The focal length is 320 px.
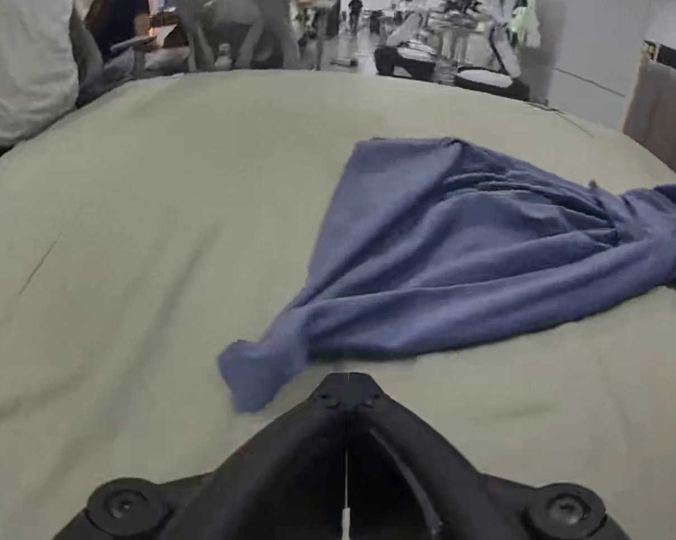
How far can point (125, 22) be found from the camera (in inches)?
36.76

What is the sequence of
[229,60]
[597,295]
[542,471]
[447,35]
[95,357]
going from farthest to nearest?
1. [447,35]
2. [229,60]
3. [597,295]
4. [95,357]
5. [542,471]

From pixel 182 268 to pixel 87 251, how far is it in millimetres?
118

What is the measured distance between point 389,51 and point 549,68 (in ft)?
5.620

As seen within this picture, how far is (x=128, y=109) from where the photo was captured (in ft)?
1.991

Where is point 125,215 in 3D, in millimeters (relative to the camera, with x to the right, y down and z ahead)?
(-235, -55, 298)

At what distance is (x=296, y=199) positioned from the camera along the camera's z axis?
330 millimetres

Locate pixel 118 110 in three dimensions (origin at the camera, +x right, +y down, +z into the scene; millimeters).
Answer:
(-559, -387, 609)

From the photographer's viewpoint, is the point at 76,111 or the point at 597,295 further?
the point at 76,111

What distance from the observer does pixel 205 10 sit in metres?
0.736

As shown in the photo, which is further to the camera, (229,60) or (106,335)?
(229,60)

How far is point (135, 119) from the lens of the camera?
0.542 metres

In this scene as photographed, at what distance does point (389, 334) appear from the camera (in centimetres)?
20.8

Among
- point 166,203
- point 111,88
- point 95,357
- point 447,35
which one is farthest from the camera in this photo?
point 447,35

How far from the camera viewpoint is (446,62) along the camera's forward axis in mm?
3112

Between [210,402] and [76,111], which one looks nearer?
[210,402]

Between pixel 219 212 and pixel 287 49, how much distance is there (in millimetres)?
962

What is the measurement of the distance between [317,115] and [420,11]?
329.9cm

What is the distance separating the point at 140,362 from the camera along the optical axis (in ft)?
0.602

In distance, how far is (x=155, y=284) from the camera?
23.3cm

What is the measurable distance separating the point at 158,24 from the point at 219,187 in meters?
1.812

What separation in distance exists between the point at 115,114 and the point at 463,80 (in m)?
2.786

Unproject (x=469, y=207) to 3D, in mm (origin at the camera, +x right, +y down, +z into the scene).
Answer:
(126, -58, 283)
